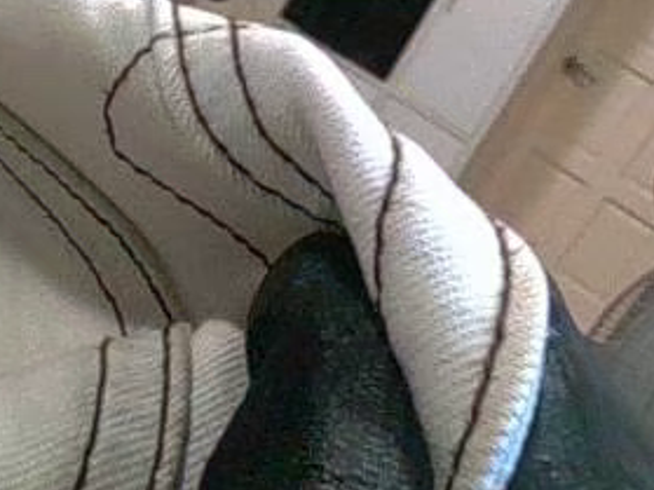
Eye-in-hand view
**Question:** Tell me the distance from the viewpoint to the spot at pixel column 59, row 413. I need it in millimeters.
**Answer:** About 82 millimeters

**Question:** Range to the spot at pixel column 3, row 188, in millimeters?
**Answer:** About 110 millimeters

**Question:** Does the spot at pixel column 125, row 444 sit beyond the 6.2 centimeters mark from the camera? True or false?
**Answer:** True

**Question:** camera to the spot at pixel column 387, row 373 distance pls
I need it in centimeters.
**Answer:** About 6.4 centimeters

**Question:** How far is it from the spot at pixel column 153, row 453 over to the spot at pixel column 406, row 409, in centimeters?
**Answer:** About 2.7 centimeters

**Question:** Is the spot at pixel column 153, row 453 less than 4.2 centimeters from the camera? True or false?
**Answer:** False

